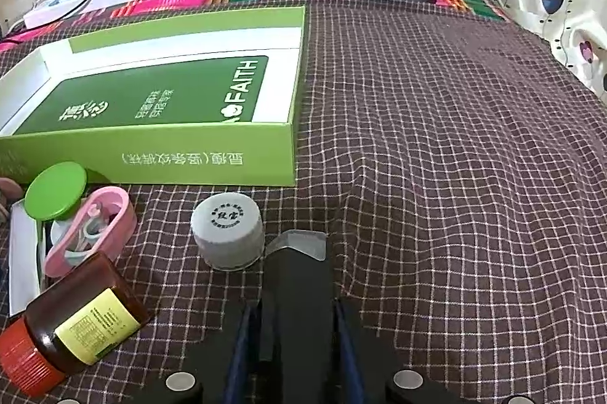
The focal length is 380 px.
The white capped jar near (x=228, y=232) is fixed in place; which horizontal direction should the red cap near (x=28, y=357) be shifted to reach it?
Right
Horizontal direction for moving the red cap near (x=28, y=357) to the dark grey block-shaped gadget near (x=296, y=269)? (left/right)
Right
Compared with the dark grey block-shaped gadget near (x=296, y=269), is the pink clip near (x=95, y=225) further right or left in the photo?
Left
Which horizontal direction in the frame leads the dark grey block-shaped gadget near (x=296, y=269) to the open green-and-white box near (x=181, y=164)?
Left
